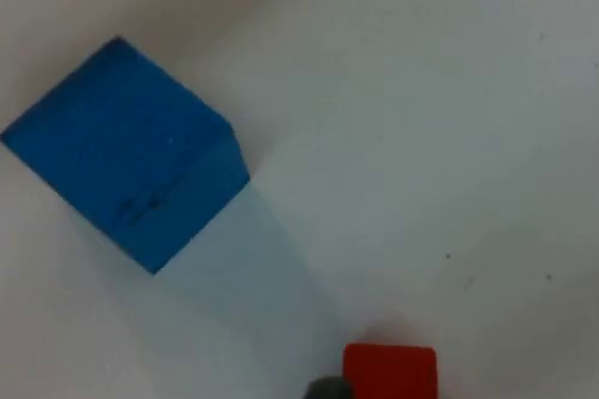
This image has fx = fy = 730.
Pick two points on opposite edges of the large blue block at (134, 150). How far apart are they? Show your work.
Real span ≈ 6.5 cm
Opposite edges: (60, 83), (211, 219)
Span in the image = sqrt((211 - 60)^2 + (219 - 83)^2) = 203 px
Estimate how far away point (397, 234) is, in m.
0.259
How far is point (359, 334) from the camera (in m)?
0.246
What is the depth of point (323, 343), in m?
0.244
